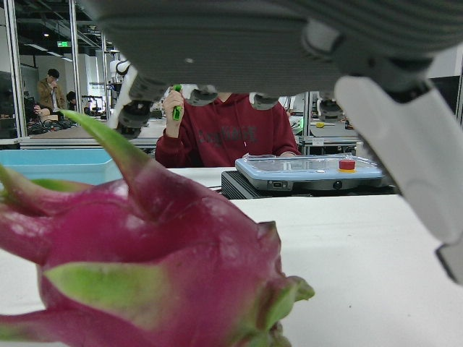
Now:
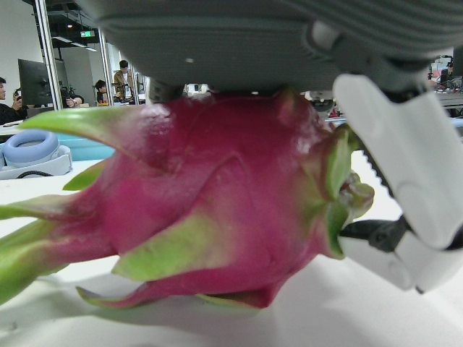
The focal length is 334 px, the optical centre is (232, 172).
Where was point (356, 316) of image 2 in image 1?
out of view
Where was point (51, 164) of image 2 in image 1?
out of view
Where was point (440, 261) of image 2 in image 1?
out of view
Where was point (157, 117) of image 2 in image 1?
moved
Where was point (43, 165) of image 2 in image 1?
out of view
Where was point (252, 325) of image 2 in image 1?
out of view
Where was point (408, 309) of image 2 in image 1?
out of view
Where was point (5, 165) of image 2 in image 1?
out of view
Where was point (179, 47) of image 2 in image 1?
on the gripper
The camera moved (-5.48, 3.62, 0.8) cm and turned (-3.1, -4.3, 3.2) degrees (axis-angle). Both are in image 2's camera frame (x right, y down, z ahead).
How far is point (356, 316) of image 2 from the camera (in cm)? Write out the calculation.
Same point in image 1: out of view, so can't triangulate
Depth: about 15.8 cm
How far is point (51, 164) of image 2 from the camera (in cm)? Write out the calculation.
Same point in image 1: out of view, so can't triangulate
Depth: about 52.8 cm
